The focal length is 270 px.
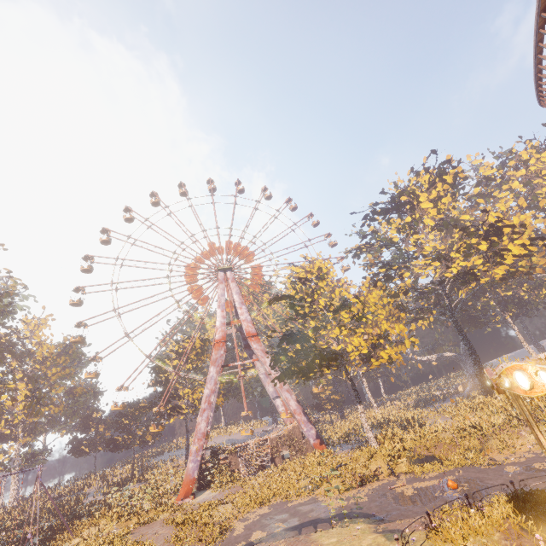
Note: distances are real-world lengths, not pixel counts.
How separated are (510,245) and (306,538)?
31.7 metres

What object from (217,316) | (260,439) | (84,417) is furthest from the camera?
(84,417)

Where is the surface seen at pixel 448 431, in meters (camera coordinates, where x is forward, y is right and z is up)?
(24.12, 15.49, -13.98)

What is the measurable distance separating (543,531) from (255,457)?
27563 millimetres

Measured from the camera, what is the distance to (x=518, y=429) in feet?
65.4

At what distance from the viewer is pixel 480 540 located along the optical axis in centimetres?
862

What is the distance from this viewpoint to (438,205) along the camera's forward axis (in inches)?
1489

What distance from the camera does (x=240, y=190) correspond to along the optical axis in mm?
54500

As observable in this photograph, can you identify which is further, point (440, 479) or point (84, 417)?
point (84, 417)

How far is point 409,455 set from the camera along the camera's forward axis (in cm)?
2177

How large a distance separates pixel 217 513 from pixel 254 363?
21477 millimetres

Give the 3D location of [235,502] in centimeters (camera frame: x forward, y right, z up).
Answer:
(2242, -305, -1881)

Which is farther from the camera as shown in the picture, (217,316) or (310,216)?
(310,216)

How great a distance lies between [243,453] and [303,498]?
503 inches

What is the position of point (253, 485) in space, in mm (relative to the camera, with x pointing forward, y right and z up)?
(26234, -1845, -20373)

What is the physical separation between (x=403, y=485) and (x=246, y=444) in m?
23.1

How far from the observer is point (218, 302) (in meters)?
39.6

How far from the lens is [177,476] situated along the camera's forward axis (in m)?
39.8

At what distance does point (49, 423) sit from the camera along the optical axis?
49594 millimetres

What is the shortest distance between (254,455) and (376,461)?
14.9m

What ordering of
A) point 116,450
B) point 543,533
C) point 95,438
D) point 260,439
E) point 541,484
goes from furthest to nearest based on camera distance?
point 95,438 > point 116,450 > point 260,439 > point 541,484 > point 543,533

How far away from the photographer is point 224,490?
26109 mm

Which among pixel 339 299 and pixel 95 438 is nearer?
pixel 95 438
